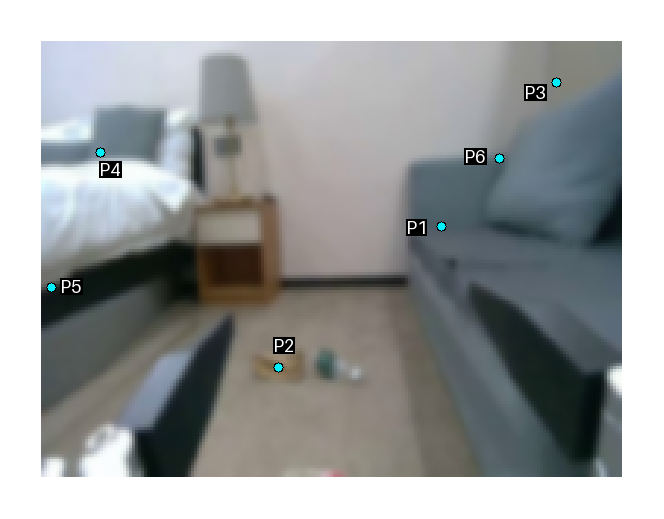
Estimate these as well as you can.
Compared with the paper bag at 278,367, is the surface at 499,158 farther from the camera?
yep
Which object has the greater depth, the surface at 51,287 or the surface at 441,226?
the surface at 441,226
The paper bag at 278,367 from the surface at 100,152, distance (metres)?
1.34 m
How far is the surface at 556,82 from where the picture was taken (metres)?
1.55 m
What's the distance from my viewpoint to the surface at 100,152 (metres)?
1.54 m
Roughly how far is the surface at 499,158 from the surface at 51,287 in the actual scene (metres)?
1.89 m
